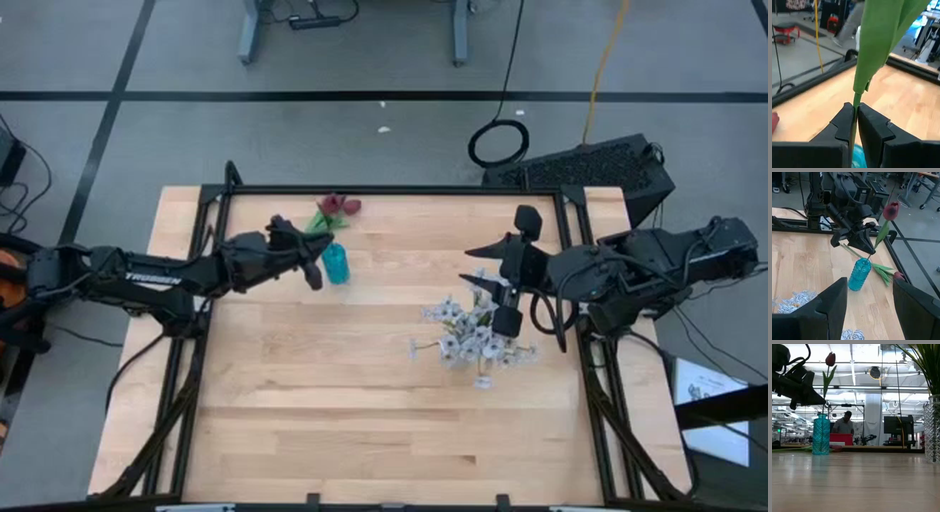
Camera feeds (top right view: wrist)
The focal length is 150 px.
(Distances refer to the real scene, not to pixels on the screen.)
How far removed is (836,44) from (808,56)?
38.51 inches

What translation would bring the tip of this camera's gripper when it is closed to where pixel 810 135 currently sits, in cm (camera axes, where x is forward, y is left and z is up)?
(17.5, 8.7, -7.9)

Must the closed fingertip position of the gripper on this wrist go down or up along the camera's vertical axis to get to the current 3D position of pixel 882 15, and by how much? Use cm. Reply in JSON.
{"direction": "up", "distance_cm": 5.4}

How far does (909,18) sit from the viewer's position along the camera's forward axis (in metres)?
0.082

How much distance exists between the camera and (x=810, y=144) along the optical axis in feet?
0.114

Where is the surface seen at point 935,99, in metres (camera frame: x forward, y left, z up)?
(0.507, -0.251, -0.050)

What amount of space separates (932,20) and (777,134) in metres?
4.102

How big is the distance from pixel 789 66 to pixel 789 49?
661 mm

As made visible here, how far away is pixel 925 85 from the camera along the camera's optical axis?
577mm

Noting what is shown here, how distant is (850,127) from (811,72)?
7.080ft

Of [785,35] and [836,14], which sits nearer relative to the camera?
[785,35]

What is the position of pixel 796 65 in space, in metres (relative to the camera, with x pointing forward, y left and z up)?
(2.197, 0.896, 0.277)

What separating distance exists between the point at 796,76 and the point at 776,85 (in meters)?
0.304

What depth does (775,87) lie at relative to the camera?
5.553ft

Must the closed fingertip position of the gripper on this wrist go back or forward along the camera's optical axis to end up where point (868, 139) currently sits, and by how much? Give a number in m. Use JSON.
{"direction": "back", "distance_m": 0.031}

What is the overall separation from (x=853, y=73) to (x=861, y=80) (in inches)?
17.97

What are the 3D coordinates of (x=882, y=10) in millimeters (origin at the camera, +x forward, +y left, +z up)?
(76, -13, 36)

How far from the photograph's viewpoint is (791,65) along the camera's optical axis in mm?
2181

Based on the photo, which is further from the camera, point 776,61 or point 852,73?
point 776,61

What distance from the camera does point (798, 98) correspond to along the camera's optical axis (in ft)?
1.196

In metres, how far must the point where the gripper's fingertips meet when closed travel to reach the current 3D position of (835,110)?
0.261

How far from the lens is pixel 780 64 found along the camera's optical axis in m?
2.142

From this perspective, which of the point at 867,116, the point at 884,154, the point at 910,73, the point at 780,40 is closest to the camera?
the point at 884,154

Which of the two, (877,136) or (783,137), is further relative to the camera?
(783,137)

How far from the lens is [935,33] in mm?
1108

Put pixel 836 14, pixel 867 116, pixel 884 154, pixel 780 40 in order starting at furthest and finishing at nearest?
1. pixel 836 14
2. pixel 780 40
3. pixel 867 116
4. pixel 884 154

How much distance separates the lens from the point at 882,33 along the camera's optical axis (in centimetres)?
8.0
